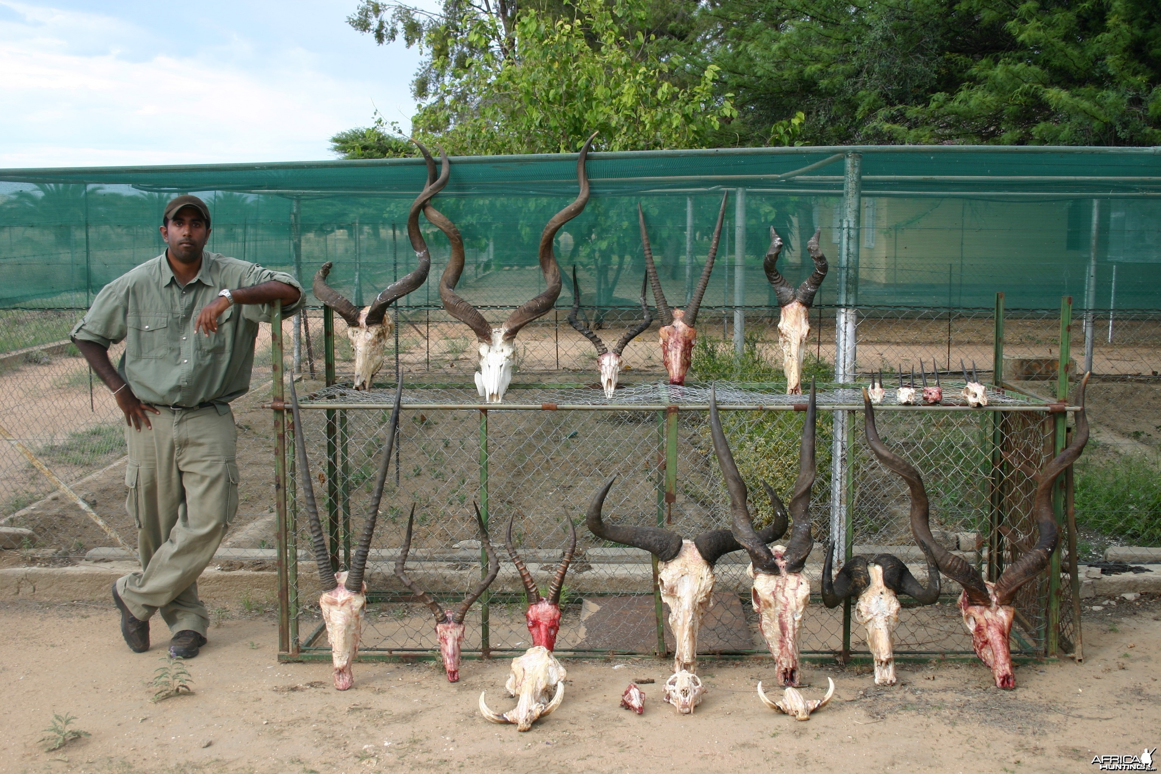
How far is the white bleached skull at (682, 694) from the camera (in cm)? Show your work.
Edge pixels: (697, 676), (676, 711)
True span ≈ 18.9 cm
Apparent span = sqrt((697 - 676)^2 + (711 - 676)^2) = 41 px
Focal length ≈ 880 px
Distance = focal length * true span / apparent span = 880 * 18.9 / 41 = 405.7 cm
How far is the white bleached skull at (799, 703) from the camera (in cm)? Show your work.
Edge pixels: (757, 692), (834, 688)
True span ≈ 34.9 cm
Apparent span = sqrt((834 - 757)^2 + (692 - 688)^2) = 77 px
Distance = focal length * true span / apparent span = 880 * 34.9 / 77 = 398.9 cm
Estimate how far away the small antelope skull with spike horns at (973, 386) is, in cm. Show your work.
Edge pixels: (972, 361), (977, 406)
True span ≈ 23.2 cm
Apparent span = sqrt((977 - 972)^2 + (406 - 361)^2) = 45 px
Distance = focal length * true span / apparent span = 880 * 23.2 / 45 = 453.7 cm
